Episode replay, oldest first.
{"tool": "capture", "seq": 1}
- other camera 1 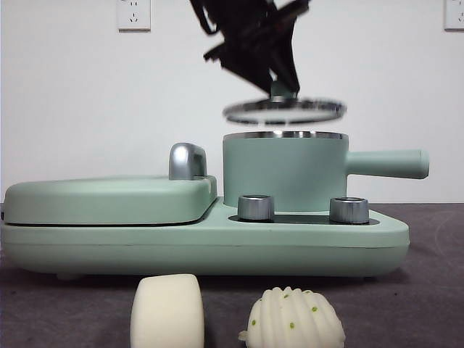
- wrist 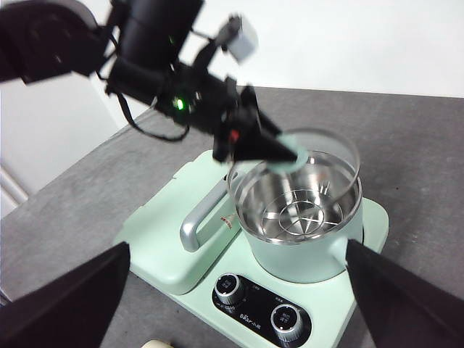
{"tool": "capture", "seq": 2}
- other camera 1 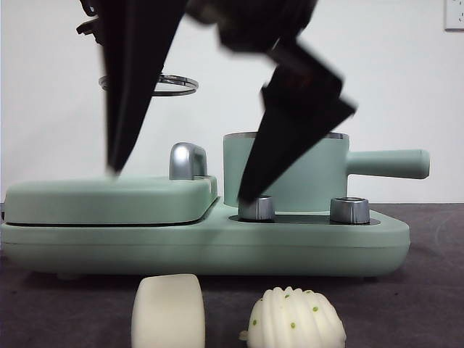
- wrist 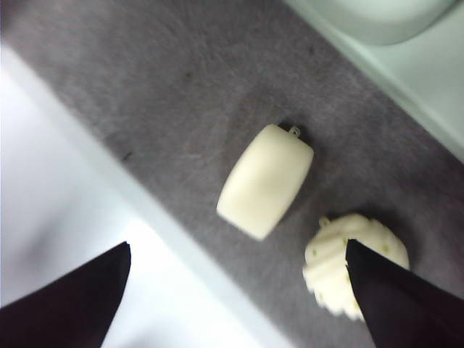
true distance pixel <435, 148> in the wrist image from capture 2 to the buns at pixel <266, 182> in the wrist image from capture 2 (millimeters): 99
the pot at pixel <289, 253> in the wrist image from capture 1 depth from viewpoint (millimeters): 363
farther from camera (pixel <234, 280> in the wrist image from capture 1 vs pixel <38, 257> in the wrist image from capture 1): pixel <38, 257> in the wrist image from capture 1
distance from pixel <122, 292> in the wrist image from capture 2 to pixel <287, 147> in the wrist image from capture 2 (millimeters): 106
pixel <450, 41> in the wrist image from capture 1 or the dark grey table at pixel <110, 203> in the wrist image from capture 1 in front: pixel <450, 41> in the wrist image from capture 1
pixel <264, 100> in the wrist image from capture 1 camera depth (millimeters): 888
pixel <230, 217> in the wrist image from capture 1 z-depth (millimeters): 475
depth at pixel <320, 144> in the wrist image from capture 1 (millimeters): 412
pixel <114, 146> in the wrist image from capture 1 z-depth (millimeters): 926
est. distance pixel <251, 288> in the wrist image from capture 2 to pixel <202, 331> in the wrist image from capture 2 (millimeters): 49
